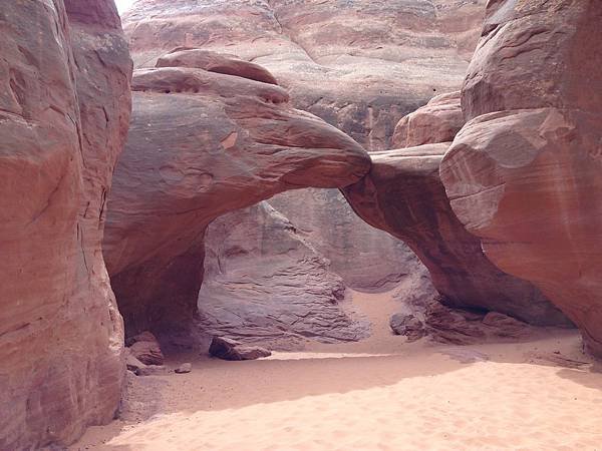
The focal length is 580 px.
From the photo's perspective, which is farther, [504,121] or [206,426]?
[504,121]

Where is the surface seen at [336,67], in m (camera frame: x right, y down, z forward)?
(1.30, -5.79, 21.23)

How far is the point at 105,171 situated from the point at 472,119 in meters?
4.25

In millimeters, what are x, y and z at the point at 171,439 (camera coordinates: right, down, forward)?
(-1065, 1756, 4754)

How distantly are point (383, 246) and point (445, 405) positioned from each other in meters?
10.4

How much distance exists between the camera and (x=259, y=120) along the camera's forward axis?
9.42m

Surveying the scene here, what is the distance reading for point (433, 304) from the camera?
12156mm

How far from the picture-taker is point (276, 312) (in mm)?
12672

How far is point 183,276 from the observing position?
11.0 m

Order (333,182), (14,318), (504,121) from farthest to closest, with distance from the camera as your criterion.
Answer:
(333,182) → (504,121) → (14,318)

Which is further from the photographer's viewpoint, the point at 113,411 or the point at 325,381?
the point at 325,381

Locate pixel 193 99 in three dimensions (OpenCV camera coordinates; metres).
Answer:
(-1.70, -1.99, 9.15)

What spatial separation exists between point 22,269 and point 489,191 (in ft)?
15.7

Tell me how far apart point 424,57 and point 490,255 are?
1716 cm

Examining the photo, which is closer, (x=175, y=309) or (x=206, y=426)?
(x=206, y=426)

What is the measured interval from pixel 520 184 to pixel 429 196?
4056 millimetres

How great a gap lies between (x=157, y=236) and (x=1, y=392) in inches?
204

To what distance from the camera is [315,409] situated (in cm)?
547

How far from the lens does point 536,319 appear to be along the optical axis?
994cm

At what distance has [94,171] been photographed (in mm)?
5730

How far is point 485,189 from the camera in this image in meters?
6.54

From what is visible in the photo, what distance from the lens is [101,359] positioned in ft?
17.4

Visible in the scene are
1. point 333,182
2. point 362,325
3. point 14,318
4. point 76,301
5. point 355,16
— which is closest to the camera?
point 14,318
